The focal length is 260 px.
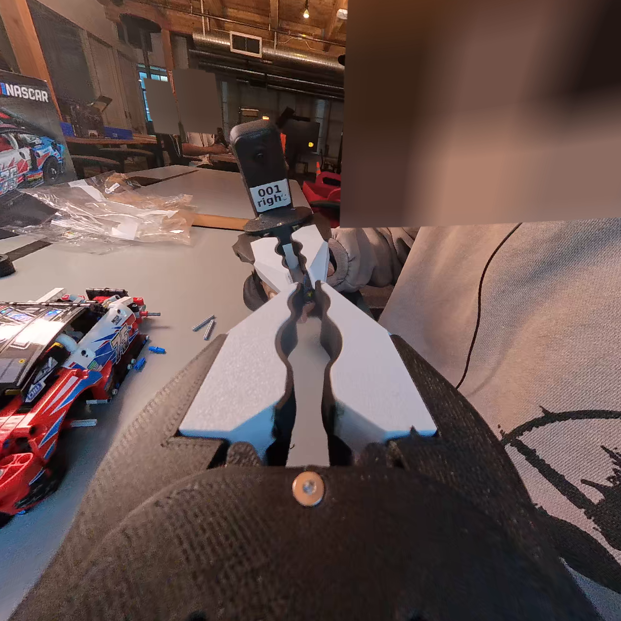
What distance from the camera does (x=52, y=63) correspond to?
12.000ft

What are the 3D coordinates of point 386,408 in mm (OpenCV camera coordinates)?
(20, 26, 70)

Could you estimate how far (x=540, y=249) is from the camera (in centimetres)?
16.8

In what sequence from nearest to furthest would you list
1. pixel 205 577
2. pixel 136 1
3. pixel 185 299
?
pixel 205 577 → pixel 185 299 → pixel 136 1

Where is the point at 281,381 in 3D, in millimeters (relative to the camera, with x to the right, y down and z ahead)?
(-9, 21, 77)

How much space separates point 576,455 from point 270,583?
0.177 metres

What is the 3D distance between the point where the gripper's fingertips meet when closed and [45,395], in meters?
0.198

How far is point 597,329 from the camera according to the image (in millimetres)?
139

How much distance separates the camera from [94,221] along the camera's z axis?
1.653ft

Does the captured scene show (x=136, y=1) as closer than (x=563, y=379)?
No

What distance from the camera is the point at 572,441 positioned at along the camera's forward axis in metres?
0.138

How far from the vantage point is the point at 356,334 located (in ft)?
0.316

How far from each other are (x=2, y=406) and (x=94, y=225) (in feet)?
1.518

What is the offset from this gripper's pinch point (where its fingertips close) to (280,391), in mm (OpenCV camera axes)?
(-9, 37, -78)

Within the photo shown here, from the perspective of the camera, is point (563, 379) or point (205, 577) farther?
point (563, 379)

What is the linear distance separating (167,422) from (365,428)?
1.97 inches

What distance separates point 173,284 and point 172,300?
0.054 metres

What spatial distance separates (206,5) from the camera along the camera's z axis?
16.151ft

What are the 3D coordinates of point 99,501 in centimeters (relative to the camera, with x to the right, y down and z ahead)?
(-4.2, 3.8, 5.2)

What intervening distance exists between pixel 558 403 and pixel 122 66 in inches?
283.30

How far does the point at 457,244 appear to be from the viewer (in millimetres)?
236

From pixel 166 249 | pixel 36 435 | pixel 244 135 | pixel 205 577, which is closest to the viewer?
pixel 205 577

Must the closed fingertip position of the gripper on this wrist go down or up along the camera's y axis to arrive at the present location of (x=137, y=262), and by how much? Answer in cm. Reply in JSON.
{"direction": "up", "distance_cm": 7.3}

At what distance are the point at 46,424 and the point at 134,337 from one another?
131 mm

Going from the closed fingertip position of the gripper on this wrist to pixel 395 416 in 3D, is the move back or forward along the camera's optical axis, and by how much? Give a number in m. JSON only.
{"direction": "back", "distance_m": 0.085}

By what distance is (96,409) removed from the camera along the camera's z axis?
8.85 inches

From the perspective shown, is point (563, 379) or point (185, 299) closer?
point (563, 379)
